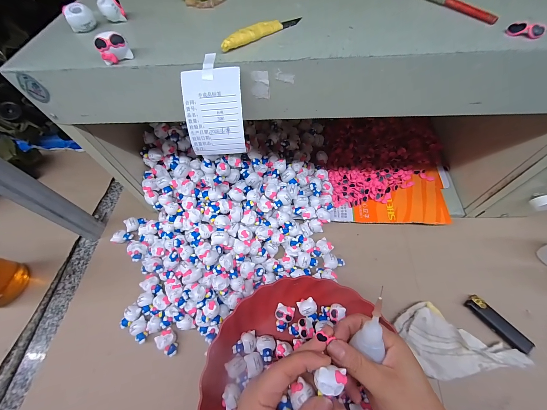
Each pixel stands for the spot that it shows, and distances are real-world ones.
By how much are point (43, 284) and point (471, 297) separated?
71.0cm

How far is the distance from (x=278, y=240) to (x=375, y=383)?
0.219 metres

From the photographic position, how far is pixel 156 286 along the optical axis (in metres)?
0.376

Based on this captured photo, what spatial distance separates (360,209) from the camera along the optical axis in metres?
0.415

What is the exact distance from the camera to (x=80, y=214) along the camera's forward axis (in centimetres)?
40.6

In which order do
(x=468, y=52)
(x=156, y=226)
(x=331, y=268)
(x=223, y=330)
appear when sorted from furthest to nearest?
(x=156, y=226) > (x=331, y=268) > (x=223, y=330) > (x=468, y=52)

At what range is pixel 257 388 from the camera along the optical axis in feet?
0.667

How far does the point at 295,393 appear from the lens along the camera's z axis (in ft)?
0.698

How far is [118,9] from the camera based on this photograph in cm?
24.9

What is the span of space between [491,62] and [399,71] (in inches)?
2.69

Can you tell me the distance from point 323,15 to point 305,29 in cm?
3.2

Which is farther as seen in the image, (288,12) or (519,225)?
(519,225)

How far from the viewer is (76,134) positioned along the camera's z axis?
11.27 inches

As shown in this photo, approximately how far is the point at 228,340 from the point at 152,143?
13.22 inches

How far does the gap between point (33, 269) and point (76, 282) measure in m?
0.092

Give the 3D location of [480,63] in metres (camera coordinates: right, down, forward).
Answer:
(0.166, -0.114, 0.187)

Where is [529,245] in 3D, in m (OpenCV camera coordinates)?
(0.440, 0.070, 0.401)

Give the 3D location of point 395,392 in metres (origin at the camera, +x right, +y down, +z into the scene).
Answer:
(0.101, 0.156, 0.195)

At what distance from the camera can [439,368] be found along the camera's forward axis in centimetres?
29.7

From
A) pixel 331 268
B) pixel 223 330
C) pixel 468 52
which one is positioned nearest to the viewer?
pixel 468 52

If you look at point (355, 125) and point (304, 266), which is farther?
point (355, 125)

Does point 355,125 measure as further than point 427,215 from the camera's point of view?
Yes

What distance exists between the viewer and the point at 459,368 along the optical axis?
29.7 centimetres
